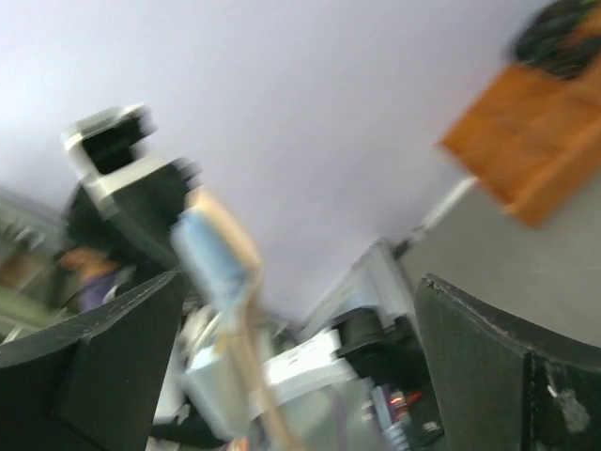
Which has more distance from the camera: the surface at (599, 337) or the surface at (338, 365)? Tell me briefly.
I think the surface at (338, 365).
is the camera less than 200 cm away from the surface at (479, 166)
Yes.
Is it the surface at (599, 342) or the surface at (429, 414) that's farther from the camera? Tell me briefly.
The surface at (429, 414).
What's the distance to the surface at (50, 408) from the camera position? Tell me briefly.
Maybe 7.2 cm.
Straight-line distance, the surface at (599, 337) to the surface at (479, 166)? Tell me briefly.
About 33.3 cm apart.
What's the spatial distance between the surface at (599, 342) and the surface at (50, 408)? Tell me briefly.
About 49.9 cm, straight-line.
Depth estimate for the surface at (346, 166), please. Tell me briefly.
75.7 cm, roughly.
